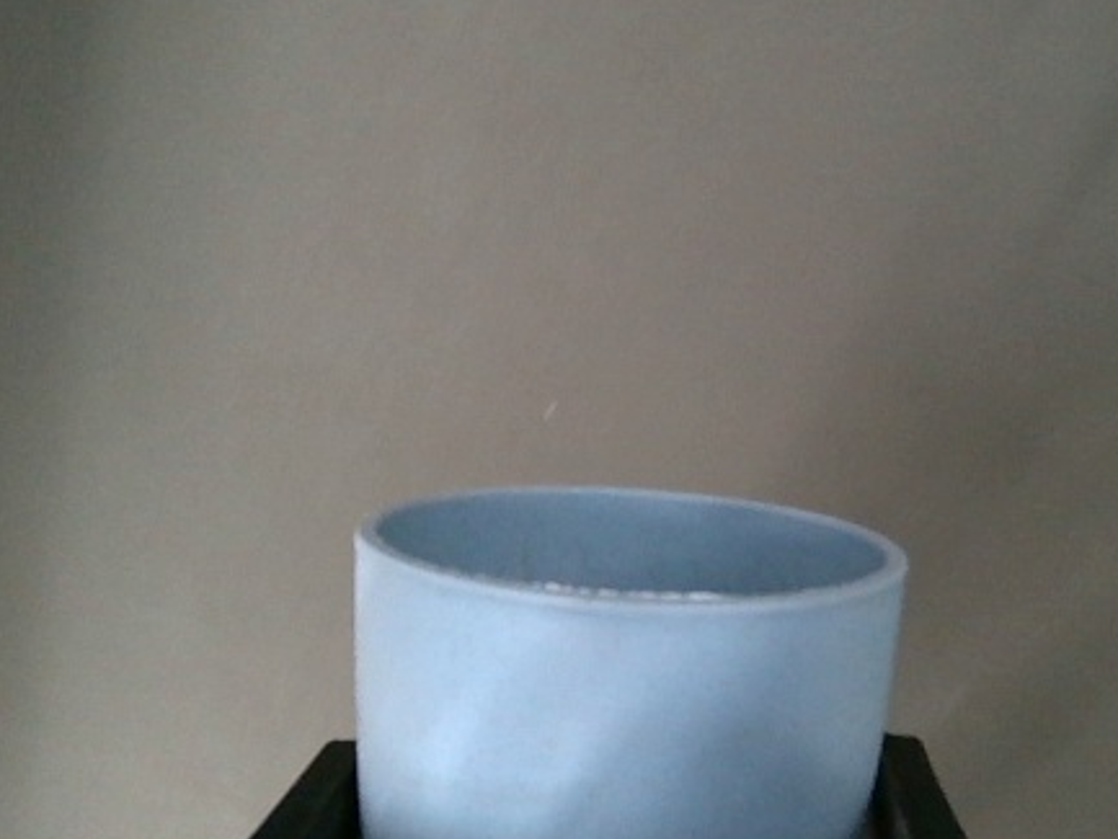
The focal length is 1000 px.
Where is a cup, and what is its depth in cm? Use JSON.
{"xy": [623, 690], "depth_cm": 11.2}
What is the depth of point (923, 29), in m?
0.46
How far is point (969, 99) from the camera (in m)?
0.48
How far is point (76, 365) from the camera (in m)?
0.65
